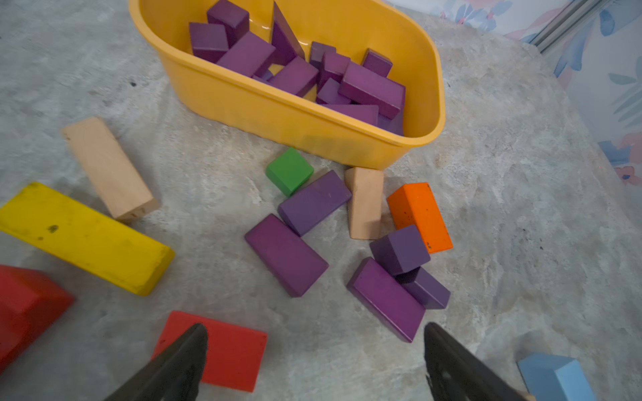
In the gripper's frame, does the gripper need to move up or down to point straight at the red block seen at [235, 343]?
Down
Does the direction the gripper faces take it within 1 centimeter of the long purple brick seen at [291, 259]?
No
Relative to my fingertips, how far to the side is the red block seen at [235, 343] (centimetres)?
5.0 centimeters to the left
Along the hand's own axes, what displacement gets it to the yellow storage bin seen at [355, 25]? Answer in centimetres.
4.2 centimeters to the right, then 13.9 centimeters up, then 23.7 centimeters forward
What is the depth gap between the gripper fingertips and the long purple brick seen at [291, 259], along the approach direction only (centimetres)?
About 6.5 centimeters
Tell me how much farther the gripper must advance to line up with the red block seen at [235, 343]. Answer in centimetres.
About 2.4 centimeters
